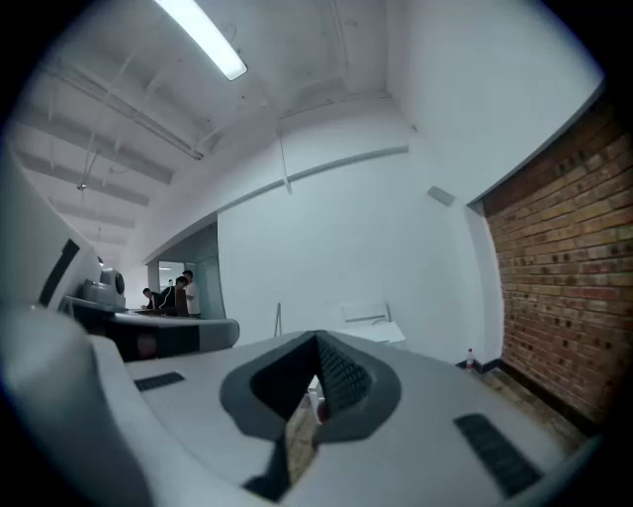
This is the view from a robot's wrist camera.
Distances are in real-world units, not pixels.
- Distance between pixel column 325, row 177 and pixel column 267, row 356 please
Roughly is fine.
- 1.4m
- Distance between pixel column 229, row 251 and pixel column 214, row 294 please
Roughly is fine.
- 1.8m
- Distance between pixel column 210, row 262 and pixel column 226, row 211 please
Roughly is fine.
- 1.7m
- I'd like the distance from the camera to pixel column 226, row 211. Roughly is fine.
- 1.6m
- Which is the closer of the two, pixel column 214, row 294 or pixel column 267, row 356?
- pixel column 267, row 356
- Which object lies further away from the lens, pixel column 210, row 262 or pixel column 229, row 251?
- pixel column 210, row 262
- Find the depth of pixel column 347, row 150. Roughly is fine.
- 1.2m
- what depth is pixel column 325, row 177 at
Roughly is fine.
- 1.3m
